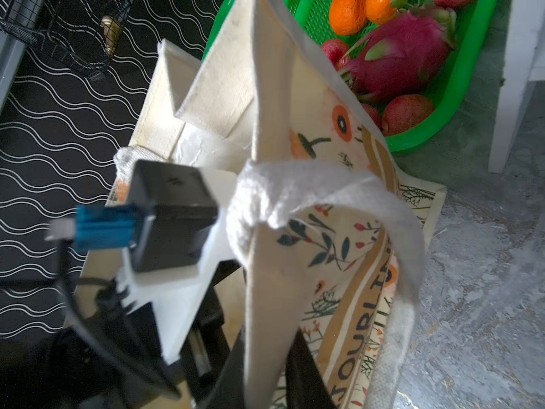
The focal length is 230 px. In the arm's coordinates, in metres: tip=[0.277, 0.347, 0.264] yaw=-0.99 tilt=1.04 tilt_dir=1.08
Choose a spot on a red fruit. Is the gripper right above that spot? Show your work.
Red fruit: pixel (408, 110)
Where the gripper would land: (332, 323)
Error right in the picture ≈ 0.061 m
Error up in the picture ≈ 0.205 m
Picture right, in the arm's axes = (cos(yaw), sin(yaw)) = (cos(-0.99), sin(-0.99)) = (0.549, -0.836)
Picture up, in the arm's axes = (-sin(yaw), cos(yaw)) = (0.836, 0.549)
Move = error right * picture right + error up * picture up = 0.061 * (0.549, -0.836) + 0.205 * (0.836, 0.549) = (0.205, 0.062) m
Goal = tip + move = (0.277, 0.347) + (0.205, 0.062) = (0.482, 0.409) m
Length of the move = sqrt(0.205^2 + 0.062^2) = 0.214 m
Lined up (within 0.02 m)? 0.214 >= 0.02, so no
